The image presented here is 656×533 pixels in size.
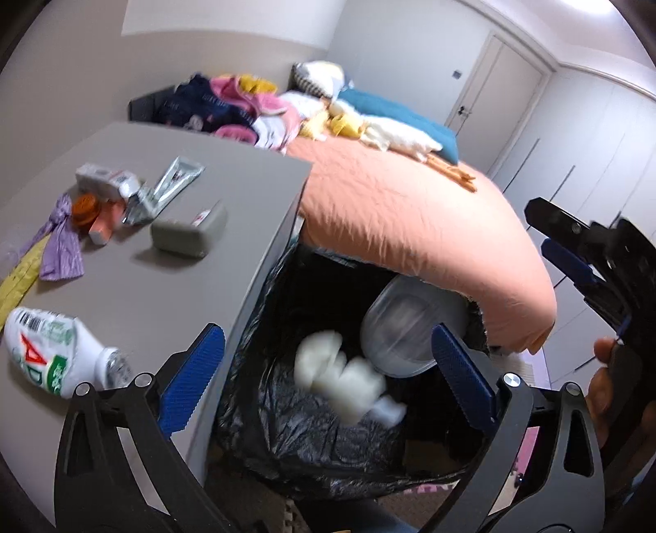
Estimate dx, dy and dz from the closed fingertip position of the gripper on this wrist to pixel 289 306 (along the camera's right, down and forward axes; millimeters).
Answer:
(-73, 47, 314)

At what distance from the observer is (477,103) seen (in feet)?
7.241

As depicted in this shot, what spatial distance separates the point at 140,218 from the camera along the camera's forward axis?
21.3 centimetres

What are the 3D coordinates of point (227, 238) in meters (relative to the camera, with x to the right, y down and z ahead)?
(-0.107, -0.022, 0.250)

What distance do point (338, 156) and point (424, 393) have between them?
1051 mm

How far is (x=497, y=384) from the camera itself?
63 mm

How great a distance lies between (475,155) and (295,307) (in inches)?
128.58

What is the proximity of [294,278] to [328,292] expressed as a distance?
0.232ft

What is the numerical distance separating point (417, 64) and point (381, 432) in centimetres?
313.1

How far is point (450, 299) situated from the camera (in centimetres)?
43.2

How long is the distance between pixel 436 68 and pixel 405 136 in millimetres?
1661

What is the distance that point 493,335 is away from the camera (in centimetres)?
109.6

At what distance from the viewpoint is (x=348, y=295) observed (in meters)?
0.450

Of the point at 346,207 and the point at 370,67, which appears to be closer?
the point at 346,207

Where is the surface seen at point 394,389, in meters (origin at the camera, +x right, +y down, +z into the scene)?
(0.138, 0.279, 0.482)

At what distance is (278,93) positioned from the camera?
4.597ft

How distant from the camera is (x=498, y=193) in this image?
172.7 cm

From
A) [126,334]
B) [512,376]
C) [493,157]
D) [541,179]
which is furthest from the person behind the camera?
[493,157]

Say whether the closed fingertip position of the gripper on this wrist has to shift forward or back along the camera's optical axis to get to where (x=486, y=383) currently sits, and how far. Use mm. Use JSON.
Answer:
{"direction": "back", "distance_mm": 66}

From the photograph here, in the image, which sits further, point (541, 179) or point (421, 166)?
point (541, 179)

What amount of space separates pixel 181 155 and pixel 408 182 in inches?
43.25

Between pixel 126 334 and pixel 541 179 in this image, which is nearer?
pixel 126 334

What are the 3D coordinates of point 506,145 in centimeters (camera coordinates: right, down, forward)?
(228.8, -148.2, 243.9)

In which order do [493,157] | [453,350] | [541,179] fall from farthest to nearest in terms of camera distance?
[493,157] > [541,179] > [453,350]

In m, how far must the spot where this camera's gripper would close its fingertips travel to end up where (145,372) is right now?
0.152

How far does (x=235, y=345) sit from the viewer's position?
236 millimetres

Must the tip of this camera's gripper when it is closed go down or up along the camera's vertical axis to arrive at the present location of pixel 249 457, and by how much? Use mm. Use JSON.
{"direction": "down", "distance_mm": 169}
